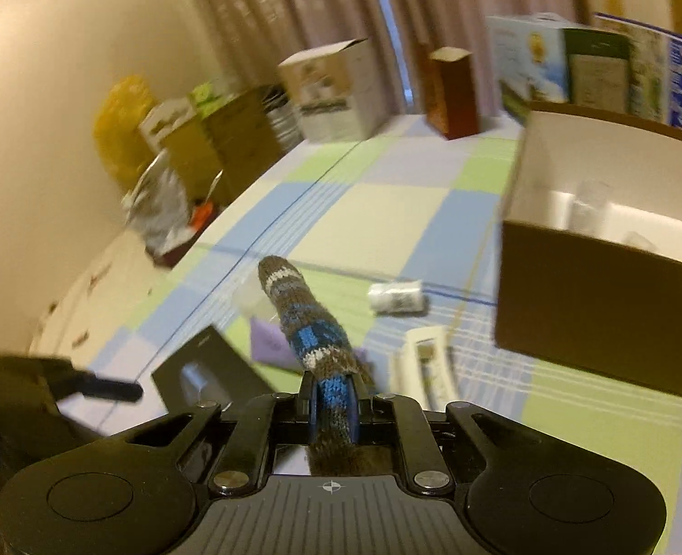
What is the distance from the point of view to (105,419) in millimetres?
294

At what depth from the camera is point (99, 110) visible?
115.4 centimetres

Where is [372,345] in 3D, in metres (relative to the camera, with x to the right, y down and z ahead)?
(0.027, 0.058, 0.288)

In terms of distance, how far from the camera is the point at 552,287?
18.0 cm

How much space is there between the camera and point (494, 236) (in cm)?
33.8

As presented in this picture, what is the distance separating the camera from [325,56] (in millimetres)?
501

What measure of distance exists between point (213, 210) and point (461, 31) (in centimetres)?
118.0

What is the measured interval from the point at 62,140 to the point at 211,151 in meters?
0.849

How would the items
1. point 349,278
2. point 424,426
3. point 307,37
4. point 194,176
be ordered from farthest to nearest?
point 307,37, point 194,176, point 349,278, point 424,426

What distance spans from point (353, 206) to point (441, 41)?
3.788ft

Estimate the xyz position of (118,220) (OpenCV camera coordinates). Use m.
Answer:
(-1.111, -0.306, 1.449)

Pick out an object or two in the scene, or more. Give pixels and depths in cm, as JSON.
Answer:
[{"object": "open brown cardboard box", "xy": [592, 311], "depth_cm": 17.2}, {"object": "striped knitted sock", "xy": [306, 330], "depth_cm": 13.9}, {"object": "small white bottle", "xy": [395, 296], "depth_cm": 29.3}]

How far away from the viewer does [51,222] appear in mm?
1162

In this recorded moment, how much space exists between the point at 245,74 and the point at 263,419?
81.00 inches

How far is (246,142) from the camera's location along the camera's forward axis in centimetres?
124.3

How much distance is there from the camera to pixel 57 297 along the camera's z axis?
1.244 metres

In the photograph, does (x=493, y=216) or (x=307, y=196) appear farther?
(x=307, y=196)

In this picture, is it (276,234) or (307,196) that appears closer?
(276,234)
